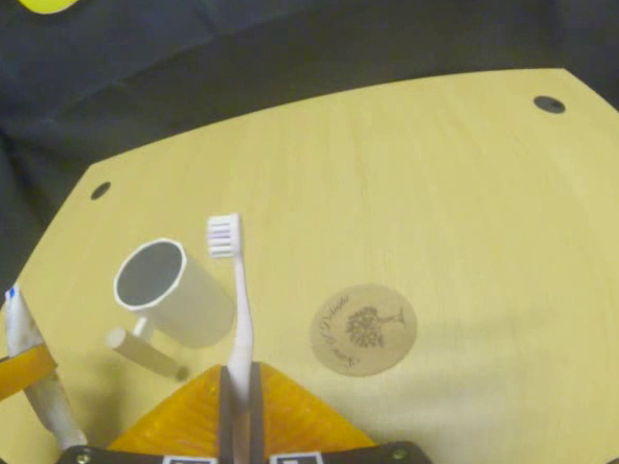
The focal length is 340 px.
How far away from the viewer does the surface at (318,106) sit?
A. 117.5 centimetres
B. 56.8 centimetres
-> B
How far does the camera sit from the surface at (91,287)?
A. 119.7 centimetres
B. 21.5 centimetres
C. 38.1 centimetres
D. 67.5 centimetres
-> C
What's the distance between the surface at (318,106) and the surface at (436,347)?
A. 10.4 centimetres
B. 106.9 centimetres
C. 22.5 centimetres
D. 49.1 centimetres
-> D
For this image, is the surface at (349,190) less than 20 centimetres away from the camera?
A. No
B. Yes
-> A
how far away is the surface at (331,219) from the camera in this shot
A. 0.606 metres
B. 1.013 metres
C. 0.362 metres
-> C
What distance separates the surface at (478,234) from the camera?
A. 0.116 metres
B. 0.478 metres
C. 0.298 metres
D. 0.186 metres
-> C
